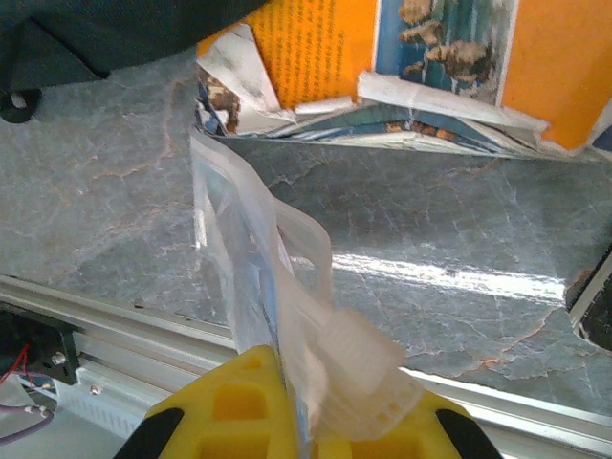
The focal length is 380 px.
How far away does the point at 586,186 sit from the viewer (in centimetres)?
15.0

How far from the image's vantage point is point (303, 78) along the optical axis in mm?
180

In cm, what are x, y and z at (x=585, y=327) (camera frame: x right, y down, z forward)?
(11.2, 4.1, 15.0)

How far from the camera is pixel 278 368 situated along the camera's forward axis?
7.9 centimetres

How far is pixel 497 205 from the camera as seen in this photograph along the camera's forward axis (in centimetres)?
16.7

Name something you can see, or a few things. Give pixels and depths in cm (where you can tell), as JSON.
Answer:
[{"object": "clear plastic pouch", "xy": [250, 249]}, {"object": "table", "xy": [412, 210], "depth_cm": 18.5}]

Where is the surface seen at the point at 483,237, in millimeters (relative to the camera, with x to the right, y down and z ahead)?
(81, 5, 173)

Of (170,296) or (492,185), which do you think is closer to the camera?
(492,185)

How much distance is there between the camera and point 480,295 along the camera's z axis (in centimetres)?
18.1

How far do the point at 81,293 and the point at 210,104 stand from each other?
0.819 feet

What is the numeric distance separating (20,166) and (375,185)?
1.106 feet

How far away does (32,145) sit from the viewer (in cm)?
32.3

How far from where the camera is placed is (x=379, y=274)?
20.2 centimetres

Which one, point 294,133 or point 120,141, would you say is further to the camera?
point 120,141

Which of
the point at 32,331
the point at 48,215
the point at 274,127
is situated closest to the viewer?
the point at 274,127

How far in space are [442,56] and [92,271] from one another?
0.325 metres

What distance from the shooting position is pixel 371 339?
0.063m

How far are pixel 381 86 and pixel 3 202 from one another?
0.402 m
